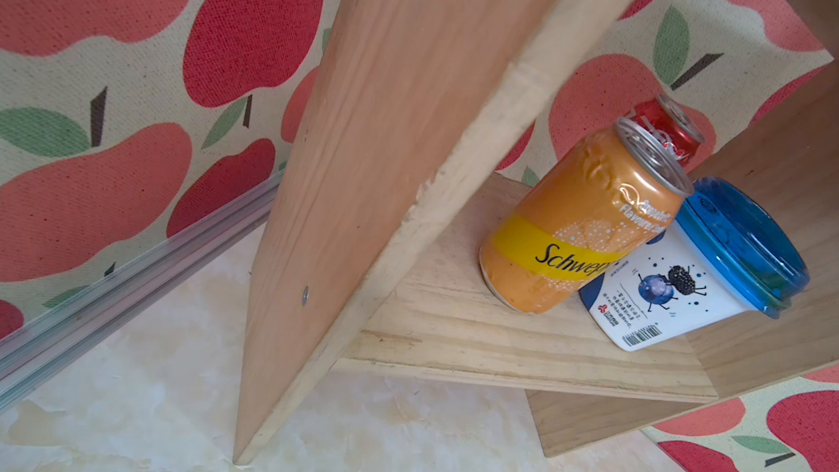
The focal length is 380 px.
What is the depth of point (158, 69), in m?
0.29
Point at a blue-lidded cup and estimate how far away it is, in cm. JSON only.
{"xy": [690, 280], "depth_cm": 25.5}
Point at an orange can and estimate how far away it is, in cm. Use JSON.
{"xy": [579, 227], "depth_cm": 21.2}
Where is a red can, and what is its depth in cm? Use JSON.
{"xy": [670, 125], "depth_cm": 31.1}
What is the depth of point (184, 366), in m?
0.35
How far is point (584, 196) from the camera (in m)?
0.21
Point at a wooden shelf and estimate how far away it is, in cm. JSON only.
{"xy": [471, 338], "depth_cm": 23.8}
